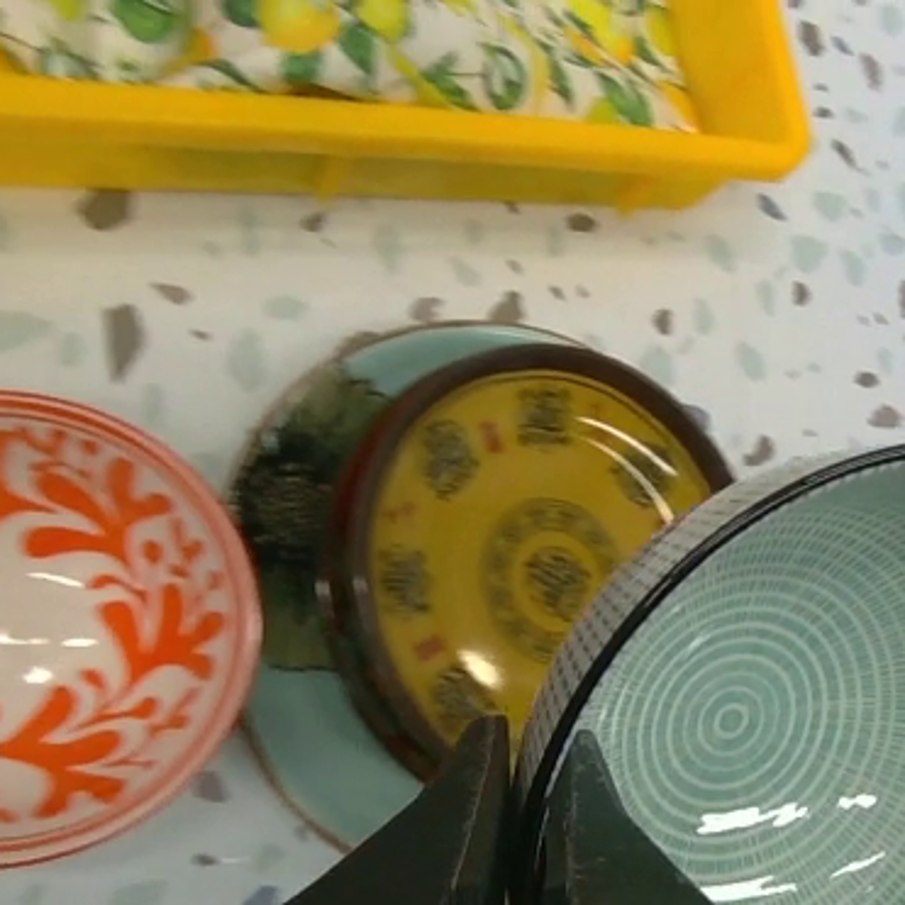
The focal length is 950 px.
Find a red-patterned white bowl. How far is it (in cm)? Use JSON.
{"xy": [28, 596], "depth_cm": 26.5}
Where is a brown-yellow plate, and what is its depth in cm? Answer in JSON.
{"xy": [532, 462], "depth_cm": 31.5}
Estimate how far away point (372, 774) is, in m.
0.30
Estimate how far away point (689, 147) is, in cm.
34.1
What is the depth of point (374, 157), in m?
0.31
